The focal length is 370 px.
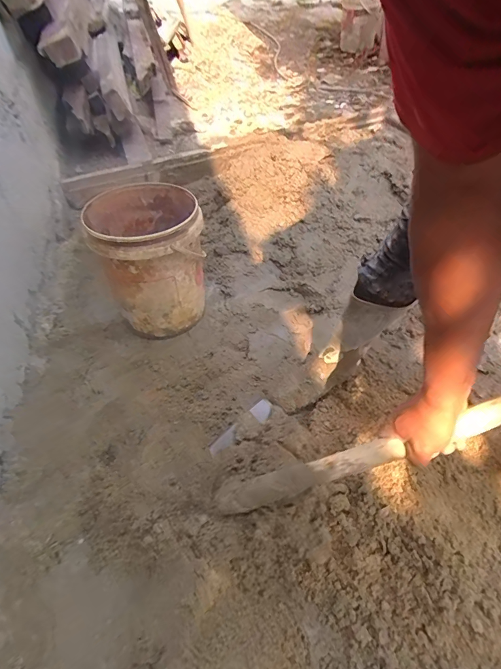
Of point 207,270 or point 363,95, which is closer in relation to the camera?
point 207,270

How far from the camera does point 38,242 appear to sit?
1.158 meters

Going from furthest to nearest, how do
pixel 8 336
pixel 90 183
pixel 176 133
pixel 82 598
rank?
pixel 176 133 → pixel 90 183 → pixel 8 336 → pixel 82 598

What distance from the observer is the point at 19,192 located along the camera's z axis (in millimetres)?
1121

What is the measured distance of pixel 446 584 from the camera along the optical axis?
62.2cm

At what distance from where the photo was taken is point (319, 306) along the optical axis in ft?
3.884

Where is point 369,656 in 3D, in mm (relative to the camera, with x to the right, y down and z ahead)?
(200, 541, 614)

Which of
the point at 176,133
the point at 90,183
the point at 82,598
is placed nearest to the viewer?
the point at 82,598

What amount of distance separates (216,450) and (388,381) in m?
0.538

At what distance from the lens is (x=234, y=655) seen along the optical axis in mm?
550

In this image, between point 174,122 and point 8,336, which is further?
point 174,122

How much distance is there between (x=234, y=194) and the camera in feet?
4.681

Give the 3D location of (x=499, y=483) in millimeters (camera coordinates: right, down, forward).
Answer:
(543, 324, 797)

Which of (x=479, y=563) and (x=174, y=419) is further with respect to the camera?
(x=174, y=419)

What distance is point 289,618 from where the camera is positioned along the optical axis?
24.72 inches

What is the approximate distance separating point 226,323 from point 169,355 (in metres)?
0.213

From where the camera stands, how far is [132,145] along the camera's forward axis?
201.2 centimetres

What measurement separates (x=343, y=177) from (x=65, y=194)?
1.114 m

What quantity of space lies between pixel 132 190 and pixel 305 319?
0.635m

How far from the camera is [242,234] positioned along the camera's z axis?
4.434ft

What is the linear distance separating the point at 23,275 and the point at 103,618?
33.51 inches

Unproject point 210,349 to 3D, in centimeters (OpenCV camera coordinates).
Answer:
(-11.9, 4.6, 108.4)

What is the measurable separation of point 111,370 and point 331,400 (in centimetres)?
60.8
